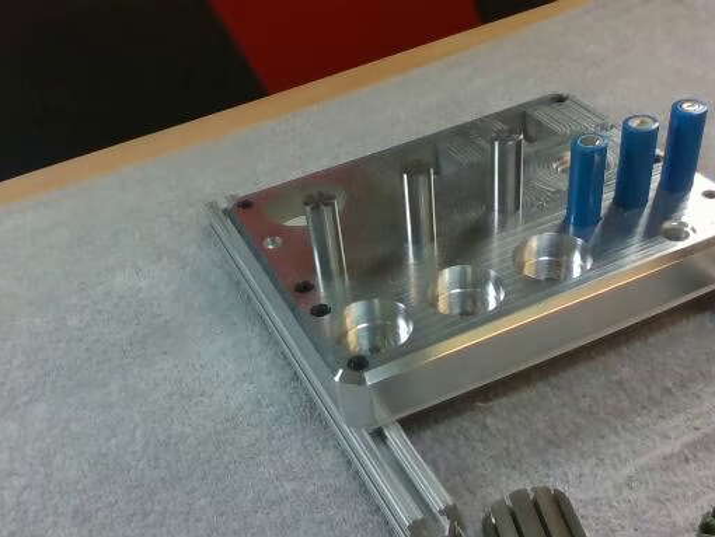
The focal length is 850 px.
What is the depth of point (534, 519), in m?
0.347
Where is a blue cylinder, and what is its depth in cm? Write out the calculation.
Pixel: (689, 112)
Edges: (673, 191), (691, 100)
Span in the image = √((691 − 673)² + (191 − 100)²) = 93 px
Actual span ≈ 5.0 cm
Depth = focal length × actual span ÷ span in the image = 850 × 5.0 ÷ 93 = 45.7 cm
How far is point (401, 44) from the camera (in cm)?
113.0
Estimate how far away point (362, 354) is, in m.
0.402
